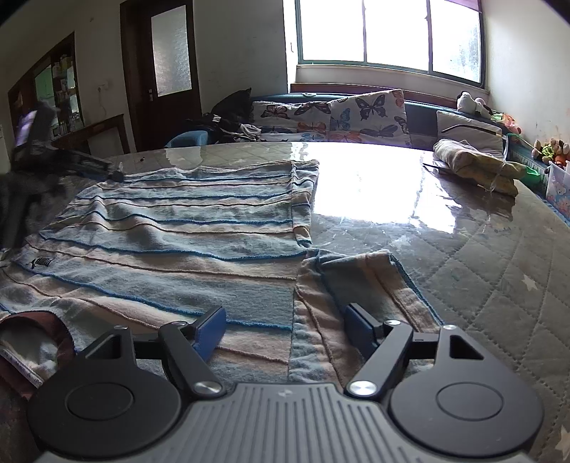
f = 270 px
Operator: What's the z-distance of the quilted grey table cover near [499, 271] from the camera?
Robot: 19 centimetres
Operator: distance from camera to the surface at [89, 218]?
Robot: 30 centimetres
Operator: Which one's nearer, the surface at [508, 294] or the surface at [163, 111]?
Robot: The surface at [508, 294]
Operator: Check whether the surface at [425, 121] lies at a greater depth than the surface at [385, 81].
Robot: No
